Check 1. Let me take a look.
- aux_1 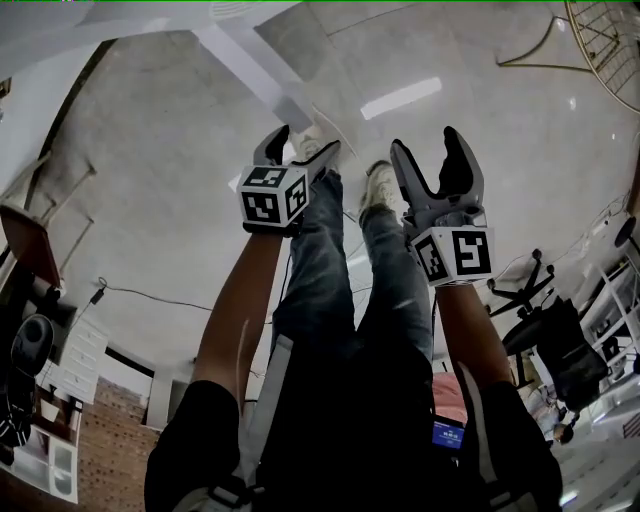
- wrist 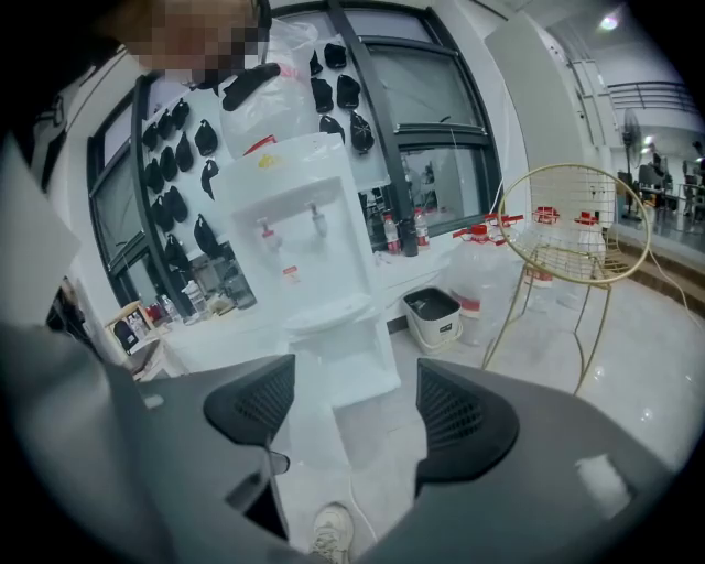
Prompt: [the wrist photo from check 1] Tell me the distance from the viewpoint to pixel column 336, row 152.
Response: 29.8 cm

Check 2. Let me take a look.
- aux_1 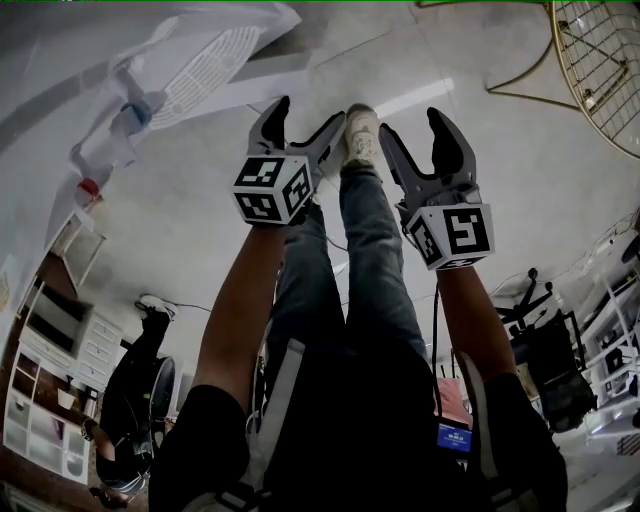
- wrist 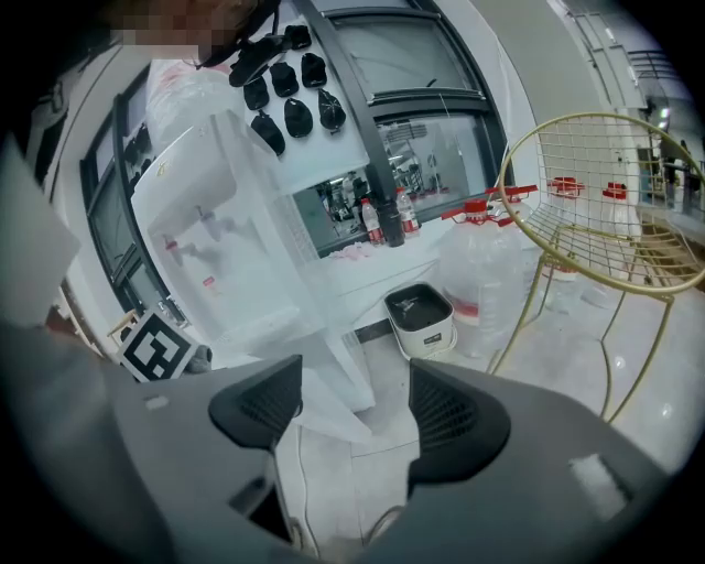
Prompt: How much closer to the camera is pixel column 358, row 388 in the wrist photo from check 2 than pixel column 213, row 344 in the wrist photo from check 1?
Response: 25.2 cm

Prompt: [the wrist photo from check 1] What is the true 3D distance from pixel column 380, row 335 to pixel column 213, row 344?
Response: 93.8 cm

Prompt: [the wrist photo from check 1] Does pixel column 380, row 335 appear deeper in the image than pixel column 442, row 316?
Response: no

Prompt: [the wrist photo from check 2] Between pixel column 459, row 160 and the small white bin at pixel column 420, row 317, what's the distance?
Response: 112.8 cm

